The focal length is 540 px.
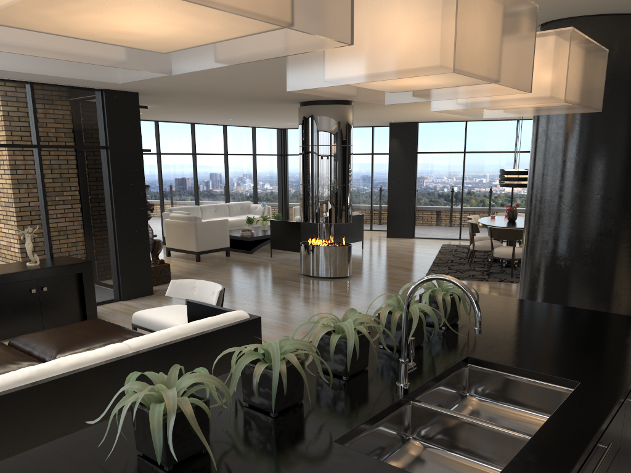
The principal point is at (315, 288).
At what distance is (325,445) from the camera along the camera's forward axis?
1.51 meters

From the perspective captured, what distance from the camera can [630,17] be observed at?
11.3 ft

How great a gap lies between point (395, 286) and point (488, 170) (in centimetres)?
578

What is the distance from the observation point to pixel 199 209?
12.8 m

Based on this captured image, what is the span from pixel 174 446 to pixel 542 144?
3.38 meters

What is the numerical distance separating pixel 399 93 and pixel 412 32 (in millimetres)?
650

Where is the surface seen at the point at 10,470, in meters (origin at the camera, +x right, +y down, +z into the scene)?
(-0.78, 0.47, 1.39)

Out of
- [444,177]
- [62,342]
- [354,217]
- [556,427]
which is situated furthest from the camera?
[444,177]

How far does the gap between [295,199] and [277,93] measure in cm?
797

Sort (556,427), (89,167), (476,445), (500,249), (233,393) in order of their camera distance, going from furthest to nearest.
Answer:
1. (500,249)
2. (89,167)
3. (233,393)
4. (476,445)
5. (556,427)

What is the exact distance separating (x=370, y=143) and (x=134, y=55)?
537 inches

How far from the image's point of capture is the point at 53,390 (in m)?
2.82

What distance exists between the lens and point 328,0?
92cm

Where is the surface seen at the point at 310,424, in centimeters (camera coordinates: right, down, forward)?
(-2, 41, 163)

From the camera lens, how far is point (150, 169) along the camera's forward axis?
12031 millimetres

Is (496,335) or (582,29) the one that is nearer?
(496,335)

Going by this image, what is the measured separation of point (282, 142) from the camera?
49.1 feet

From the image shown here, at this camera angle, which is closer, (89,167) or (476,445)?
(476,445)

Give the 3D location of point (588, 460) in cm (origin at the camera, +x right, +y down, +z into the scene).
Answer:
(77, 48, 153)

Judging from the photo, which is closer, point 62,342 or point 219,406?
point 219,406

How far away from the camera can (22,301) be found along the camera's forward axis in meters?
5.80

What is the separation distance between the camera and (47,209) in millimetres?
6498
